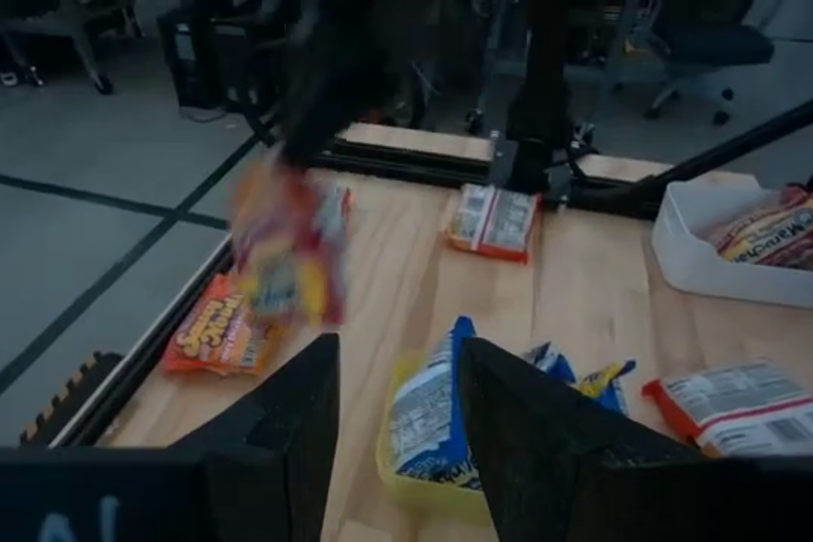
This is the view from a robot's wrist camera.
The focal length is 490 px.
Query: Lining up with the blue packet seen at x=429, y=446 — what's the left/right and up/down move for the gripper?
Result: 1.5 inches right and 7.1 inches down should do it.
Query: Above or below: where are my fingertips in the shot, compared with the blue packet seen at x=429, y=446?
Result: The fingertips appear above the blue packet seen at x=429, y=446 in the shot.
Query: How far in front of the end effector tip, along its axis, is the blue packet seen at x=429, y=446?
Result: About 7.6 inches.
